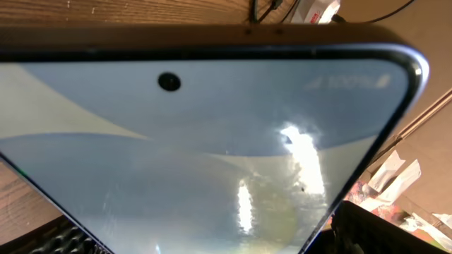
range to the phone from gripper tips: 5.6cm
